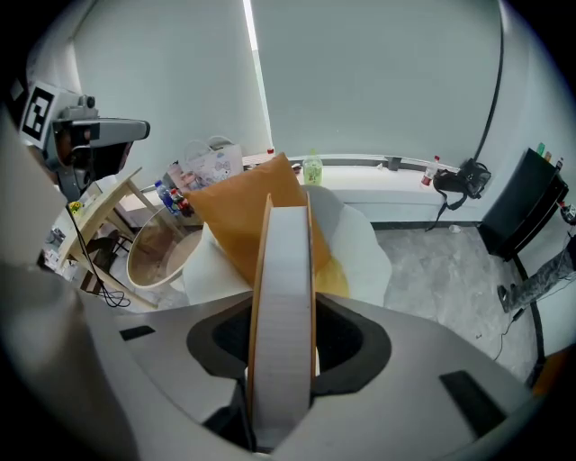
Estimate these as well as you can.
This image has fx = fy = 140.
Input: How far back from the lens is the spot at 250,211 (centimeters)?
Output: Somewhere near 38.7 centimeters.
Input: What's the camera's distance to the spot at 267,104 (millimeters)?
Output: Maybe 564 millimeters.
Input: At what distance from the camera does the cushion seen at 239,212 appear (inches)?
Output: Approximately 14.7 inches.
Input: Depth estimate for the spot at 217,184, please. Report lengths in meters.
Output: Approximately 0.377 meters.
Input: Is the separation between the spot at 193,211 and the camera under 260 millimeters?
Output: nope
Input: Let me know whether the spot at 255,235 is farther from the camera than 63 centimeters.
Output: nope
